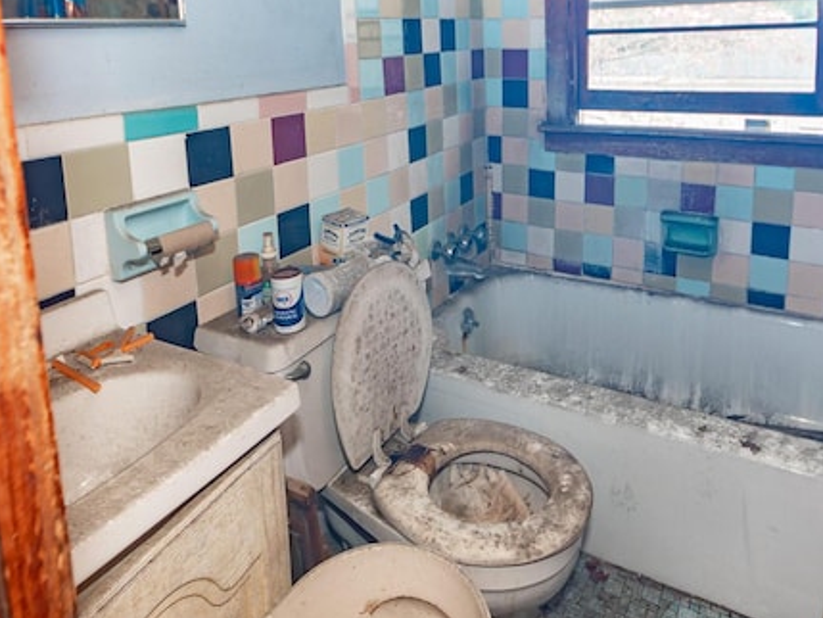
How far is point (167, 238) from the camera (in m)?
1.304
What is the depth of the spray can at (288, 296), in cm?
141.7
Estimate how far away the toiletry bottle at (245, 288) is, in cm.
147.0
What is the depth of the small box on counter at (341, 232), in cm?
173.3
